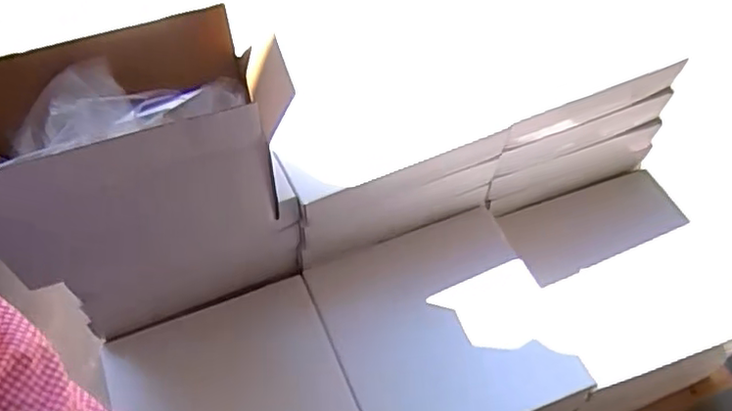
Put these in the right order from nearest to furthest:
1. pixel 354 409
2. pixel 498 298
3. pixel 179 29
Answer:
1. pixel 179 29
2. pixel 354 409
3. pixel 498 298

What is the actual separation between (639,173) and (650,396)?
0.388m

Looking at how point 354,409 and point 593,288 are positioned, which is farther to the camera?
point 593,288

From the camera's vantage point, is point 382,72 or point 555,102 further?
point 555,102

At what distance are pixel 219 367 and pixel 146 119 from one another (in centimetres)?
40.1

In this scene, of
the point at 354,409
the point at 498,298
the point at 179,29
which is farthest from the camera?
the point at 498,298

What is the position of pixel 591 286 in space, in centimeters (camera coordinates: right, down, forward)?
(34.3, 12.4, 103.3)

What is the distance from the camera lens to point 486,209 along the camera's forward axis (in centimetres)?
107.4

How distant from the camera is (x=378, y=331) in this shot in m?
0.937

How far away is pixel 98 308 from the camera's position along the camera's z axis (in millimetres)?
874

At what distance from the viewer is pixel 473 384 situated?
906 millimetres

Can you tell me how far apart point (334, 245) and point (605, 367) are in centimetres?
43.6

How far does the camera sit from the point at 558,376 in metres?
0.911

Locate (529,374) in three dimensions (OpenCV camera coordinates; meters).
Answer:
(0.225, 0.234, 0.919)

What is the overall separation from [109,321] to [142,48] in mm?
404

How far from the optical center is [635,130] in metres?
1.133

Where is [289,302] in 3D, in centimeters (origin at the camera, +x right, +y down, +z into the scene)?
(-11.3, 14.2, 93.3)

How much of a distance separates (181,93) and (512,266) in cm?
56.2

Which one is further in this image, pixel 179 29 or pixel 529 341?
pixel 529 341

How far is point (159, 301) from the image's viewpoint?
892 millimetres

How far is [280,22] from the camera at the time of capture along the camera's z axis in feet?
2.536

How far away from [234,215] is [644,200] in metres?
0.713

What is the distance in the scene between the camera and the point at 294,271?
0.960m
